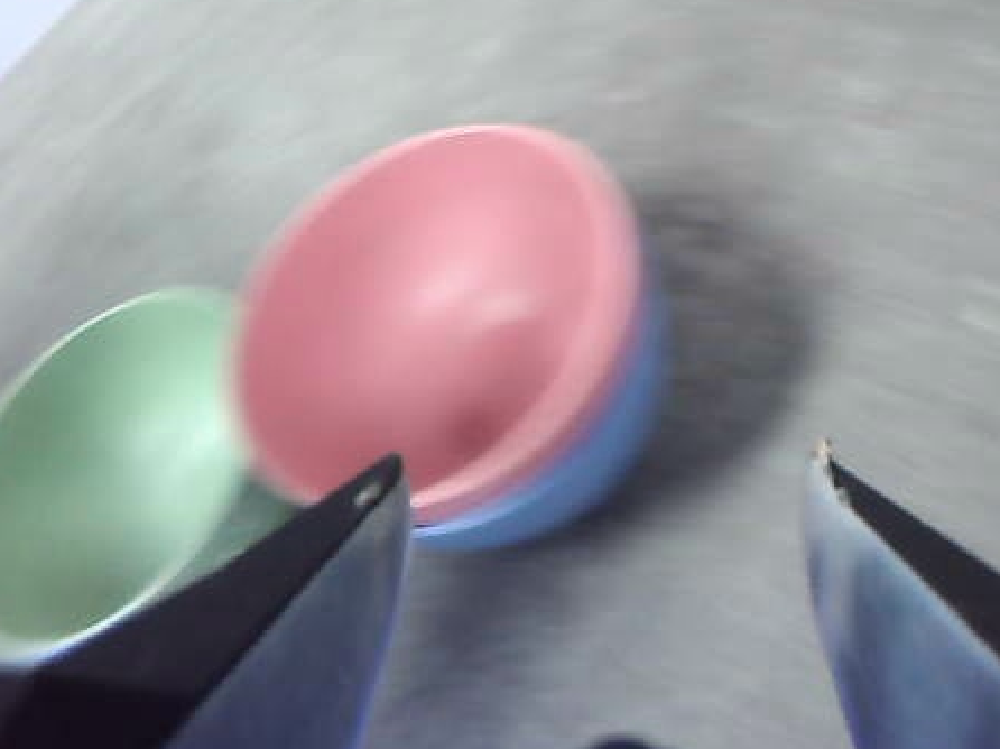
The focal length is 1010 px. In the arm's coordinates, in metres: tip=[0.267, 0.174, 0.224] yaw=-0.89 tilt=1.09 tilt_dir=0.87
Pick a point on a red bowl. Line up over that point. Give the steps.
Red bowl: at (442, 312)
Spot straight below the gripper: below the image
Offset right in the image ≈ -0.130 m
Offset up in the image ≈ 0.188 m
Image right, in the arm's axes = (cos(yaw), sin(yaw)) = (cos(-0.89), sin(-0.89)) = (0.629, -0.777)
Image up, in the arm's axes = (-sin(yaw), cos(yaw)) = (0.777, 0.629)
Move = offset right * image right + offset up * image up = -0.130 * (0.629, -0.777) + 0.188 * (0.777, 0.629) = (0.064, 0.219) m
Goal = tip + move = (0.267, 0.174) + (0.064, 0.219) = (0.331, 0.393) m
Length of the move = sqrt(0.064^2 + 0.219^2) = 0.228 m
Already lined up (within 0.02 m)? 0.228 >= 0.02, so no
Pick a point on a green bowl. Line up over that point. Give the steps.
Green bowl: at (84, 472)
Spot straight below the gripper: below the image
Offset right in the image ≈ -0.300 m
Offset up in the image ≈ 0.149 m
Image right, in the arm's axes = (cos(yaw), sin(yaw)) = (cos(-0.89), sin(-0.89)) = (0.629, -0.777)
Image up, in the arm's axes = (-sin(yaw), cos(yaw)) = (0.777, 0.629)
Move = offset right * image right + offset up * image up = -0.300 * (0.629, -0.777) + 0.149 * (0.777, 0.629) = (-0.073, 0.327) m
Goal = tip + move = (0.267, 0.174) + (-0.073, 0.327) = (0.194, 0.501) m
Length of the move = sqrt((-0.073)^2 + 0.327^2) = 0.335 m
Already lined up (within 0.02 m)? 0.335 >= 0.02, so no
